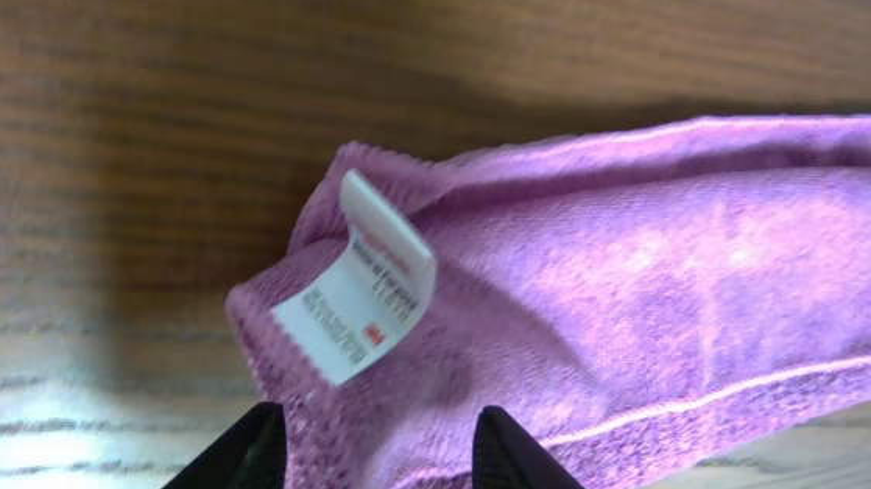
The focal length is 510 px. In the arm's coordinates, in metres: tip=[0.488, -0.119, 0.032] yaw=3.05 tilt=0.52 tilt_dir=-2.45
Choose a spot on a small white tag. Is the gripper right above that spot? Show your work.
Small white tag: pixel (360, 306)
Spot straight below the gripper: (361, 416)
Offset right in the picture ≈ -0.002 m
Offset up in the picture ≈ 0.024 m
Picture right, in the arm's axes = (cos(yaw), sin(yaw)) = (cos(3.05), sin(3.05)) = (-0.996, 0.091)
Picture up, in the arm's axes = (-sin(yaw), cos(yaw)) = (-0.091, -0.996)
Move = offset right × picture right + offset up × picture up = -0.002 × (-0.996, 0.091) + 0.024 × (-0.091, -0.996) = (0.000, -0.024) m
Goal = tip + move = (0.488, -0.119) + (0.000, -0.024) = (0.488, -0.143) m
Distance to move = √(0.000² + (-0.024)²) = 0.024 m
Lined up (within 0.02 m)? 0.024 ≥ 0.02, so no
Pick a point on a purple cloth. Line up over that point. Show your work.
Purple cloth: pixel (647, 316)
Spot straight below the gripper: (361, 416)
Offset right in the picture ≈ 0.099 m
Offset up in the picture ≈ 0.009 m
Picture right, in the arm's axes = (cos(yaw), sin(yaw)) = (cos(3.05), sin(3.05)) = (-0.996, 0.091)
Picture up, in the arm's axes = (-sin(yaw), cos(yaw)) = (-0.091, -0.996)
Move = offset right × picture right + offset up × picture up = 0.099 × (-0.996, 0.091) + 0.009 × (-0.091, -0.996) = (-0.099, 0.000) m
Goal = tip + move = (0.488, -0.119) + (-0.099, 0.000) = (0.389, -0.119) m
Distance to move = √((-0.099)² + 0.000²) = 0.099 m
Lined up before the move (within 0.02 m)? 0.099 ≥ 0.02, so no
